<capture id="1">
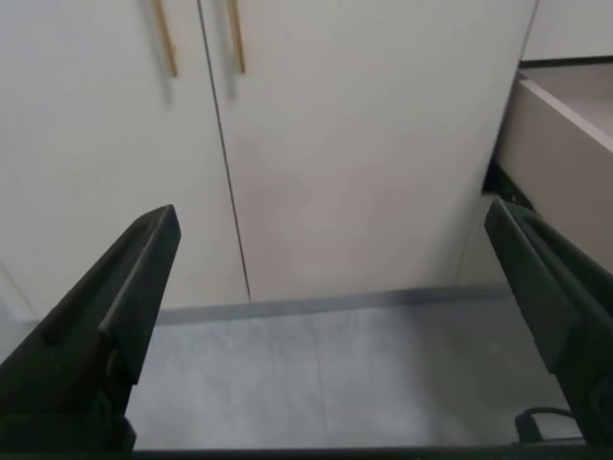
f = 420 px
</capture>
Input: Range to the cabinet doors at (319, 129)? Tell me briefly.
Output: Depth: 56.4cm.
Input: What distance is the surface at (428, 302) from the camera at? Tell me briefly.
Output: About 90.8cm.
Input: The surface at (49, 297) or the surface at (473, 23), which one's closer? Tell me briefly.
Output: I'd say the surface at (473, 23).
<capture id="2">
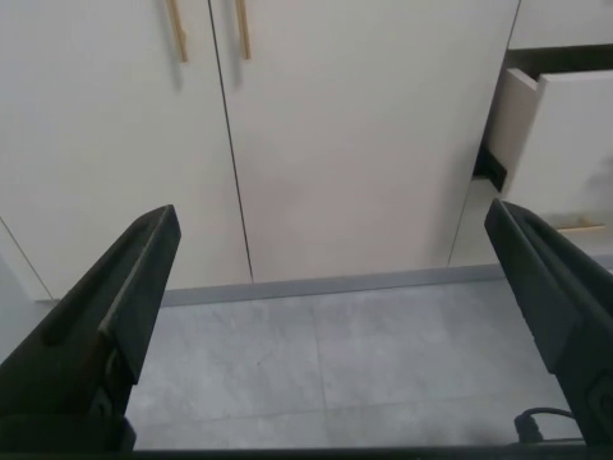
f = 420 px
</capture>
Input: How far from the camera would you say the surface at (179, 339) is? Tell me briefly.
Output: The surface at (179, 339) sits about 84.0cm away.
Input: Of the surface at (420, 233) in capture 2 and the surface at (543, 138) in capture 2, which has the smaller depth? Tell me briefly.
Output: The surface at (543, 138) in capture 2.
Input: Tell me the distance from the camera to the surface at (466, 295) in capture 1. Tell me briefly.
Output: Maybe 90.6cm.
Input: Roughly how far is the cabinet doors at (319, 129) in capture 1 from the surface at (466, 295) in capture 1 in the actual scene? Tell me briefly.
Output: 55.7cm or so.
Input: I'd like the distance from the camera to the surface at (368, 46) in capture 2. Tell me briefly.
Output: Depth: 54.8cm.
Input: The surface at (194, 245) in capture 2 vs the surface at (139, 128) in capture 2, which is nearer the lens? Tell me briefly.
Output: The surface at (139, 128) in capture 2 is closer.
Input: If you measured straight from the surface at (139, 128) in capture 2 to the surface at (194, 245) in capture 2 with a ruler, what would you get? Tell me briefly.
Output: I get 23.5cm.
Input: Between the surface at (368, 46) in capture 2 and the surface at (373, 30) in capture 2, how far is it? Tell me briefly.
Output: They're about 2.1cm apart.
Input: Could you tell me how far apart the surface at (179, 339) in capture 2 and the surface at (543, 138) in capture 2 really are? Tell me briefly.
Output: Close to 74.1cm.
